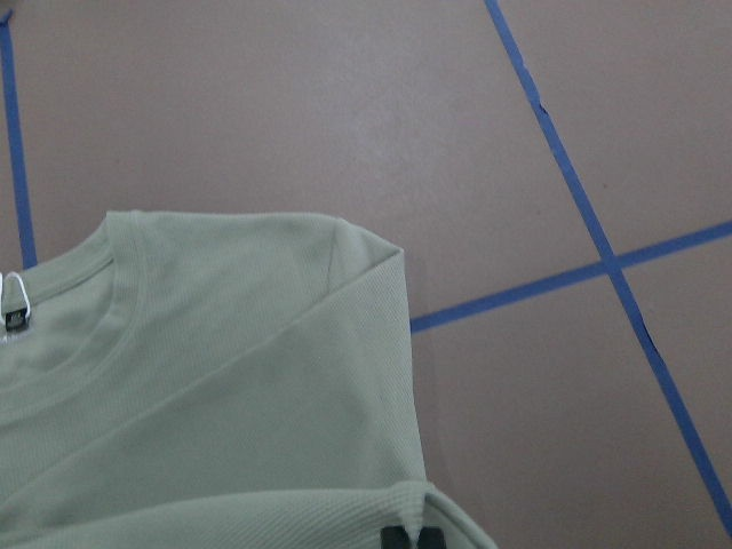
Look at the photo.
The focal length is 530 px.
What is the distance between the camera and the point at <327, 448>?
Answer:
0.337 metres.
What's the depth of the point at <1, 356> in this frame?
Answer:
0.355 metres.
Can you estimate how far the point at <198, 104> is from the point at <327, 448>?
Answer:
0.280 metres.
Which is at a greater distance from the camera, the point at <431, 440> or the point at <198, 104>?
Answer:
The point at <198, 104>.
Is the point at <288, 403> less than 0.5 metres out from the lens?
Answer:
Yes.
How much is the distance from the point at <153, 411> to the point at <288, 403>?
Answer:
0.087 metres.
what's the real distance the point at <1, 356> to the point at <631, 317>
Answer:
0.429 metres.
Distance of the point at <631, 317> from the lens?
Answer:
0.364 metres.
